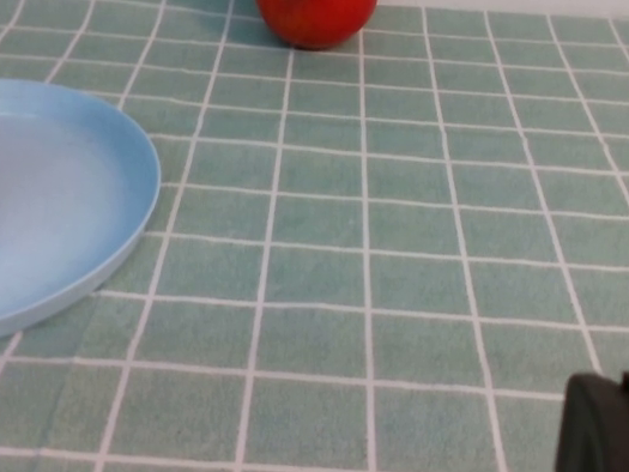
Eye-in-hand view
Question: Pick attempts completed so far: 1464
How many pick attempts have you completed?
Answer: 1464 pick attempts.

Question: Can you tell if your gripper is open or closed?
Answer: I can't tell, since only a dark bit that may be part of it shows at the lower right corner.

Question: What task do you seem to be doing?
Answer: Unclear, maybe moving the red object to the dish.

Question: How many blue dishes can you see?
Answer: I can see one blue dish.

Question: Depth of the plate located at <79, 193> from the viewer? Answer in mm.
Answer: Roughly 374 mm.

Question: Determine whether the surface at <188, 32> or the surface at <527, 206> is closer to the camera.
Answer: The surface at <527, 206>, I think.

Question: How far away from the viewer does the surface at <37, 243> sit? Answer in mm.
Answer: Its depth is about 347 mm.

